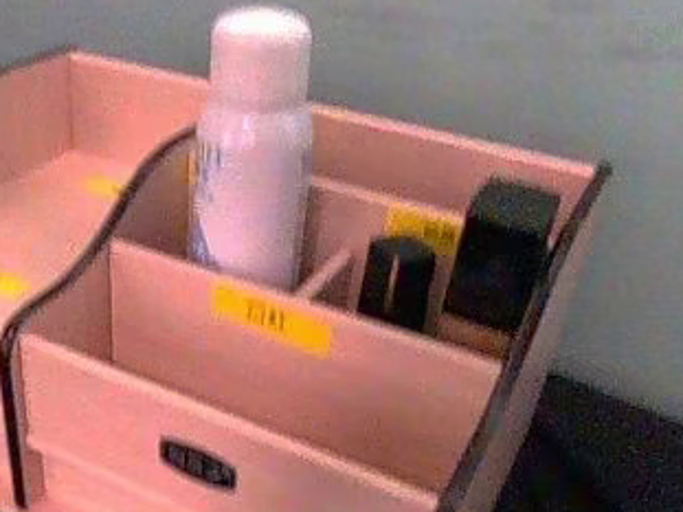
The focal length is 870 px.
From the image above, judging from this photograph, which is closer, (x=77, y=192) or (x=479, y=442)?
(x=479, y=442)

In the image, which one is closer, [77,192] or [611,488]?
[611,488]

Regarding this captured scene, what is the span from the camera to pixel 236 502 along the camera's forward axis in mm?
287

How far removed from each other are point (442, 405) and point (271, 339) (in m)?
0.07

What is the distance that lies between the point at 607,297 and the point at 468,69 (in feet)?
0.45

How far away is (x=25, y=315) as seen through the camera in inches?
11.93

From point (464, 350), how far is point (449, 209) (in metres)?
0.10

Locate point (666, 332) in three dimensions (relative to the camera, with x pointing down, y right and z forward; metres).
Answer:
(0.040, 0.162, 0.465)

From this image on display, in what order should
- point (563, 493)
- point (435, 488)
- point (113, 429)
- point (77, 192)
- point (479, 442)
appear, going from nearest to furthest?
1. point (479, 442)
2. point (113, 429)
3. point (435, 488)
4. point (563, 493)
5. point (77, 192)

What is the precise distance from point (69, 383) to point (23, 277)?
0.07m

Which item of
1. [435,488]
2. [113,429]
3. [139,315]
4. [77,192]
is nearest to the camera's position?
[113,429]

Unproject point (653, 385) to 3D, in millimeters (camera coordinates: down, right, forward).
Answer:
(69, 161, 477)

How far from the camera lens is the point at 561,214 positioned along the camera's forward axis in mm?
379

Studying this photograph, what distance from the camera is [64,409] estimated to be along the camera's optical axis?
0.30 meters

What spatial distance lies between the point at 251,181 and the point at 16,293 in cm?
10.9

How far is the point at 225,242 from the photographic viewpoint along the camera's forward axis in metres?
0.33

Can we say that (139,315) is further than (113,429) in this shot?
Yes

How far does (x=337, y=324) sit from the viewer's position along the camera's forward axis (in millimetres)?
310

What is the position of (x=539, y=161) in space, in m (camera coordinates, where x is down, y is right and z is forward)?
(-0.037, 0.079, 0.377)

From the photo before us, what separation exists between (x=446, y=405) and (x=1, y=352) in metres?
0.16

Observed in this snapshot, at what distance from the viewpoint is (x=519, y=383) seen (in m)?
0.30

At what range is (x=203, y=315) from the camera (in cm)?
33.4

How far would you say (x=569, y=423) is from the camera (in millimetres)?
437
